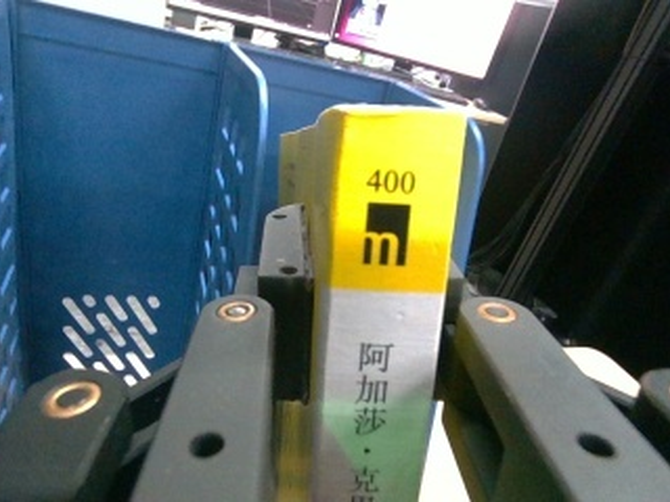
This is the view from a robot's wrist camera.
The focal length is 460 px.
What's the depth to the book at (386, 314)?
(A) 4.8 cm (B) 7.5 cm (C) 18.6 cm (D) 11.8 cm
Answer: (B)
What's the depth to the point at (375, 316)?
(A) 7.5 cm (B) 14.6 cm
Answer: (A)
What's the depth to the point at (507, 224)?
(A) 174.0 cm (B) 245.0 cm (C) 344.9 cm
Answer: (A)
